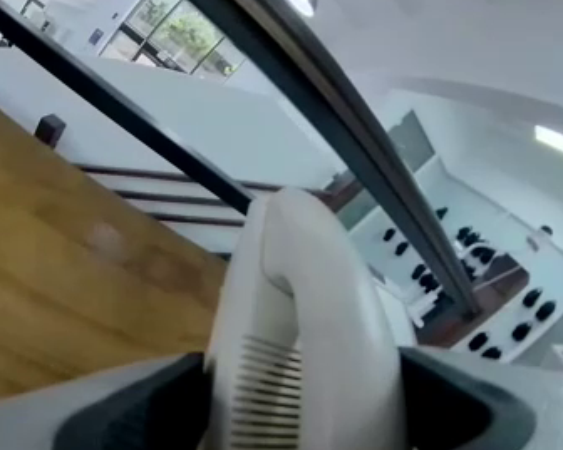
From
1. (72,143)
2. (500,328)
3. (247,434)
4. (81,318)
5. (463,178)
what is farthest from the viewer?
(463,178)

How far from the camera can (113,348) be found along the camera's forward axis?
0.196m

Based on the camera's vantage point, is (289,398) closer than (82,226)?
Yes

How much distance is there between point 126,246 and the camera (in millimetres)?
301

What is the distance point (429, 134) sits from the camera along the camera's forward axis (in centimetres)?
369.8

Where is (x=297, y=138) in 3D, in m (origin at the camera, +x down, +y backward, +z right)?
(-0.782, -2.196, 0.139)

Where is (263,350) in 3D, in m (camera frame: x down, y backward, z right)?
(0.048, -0.090, -0.007)

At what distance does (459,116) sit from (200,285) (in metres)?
4.837

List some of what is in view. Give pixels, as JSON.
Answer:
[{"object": "handset", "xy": [309, 306]}]

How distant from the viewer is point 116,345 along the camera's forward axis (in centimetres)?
20.1

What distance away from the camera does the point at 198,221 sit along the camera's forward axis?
7.038 ft

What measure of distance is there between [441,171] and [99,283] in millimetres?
5077

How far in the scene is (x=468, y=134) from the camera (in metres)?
3.707

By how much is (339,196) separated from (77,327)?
88.64 inches

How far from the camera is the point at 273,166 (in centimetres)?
220.9

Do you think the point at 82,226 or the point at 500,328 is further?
the point at 500,328

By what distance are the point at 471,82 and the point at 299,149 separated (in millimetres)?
1694

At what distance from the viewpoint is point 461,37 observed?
6.402ft
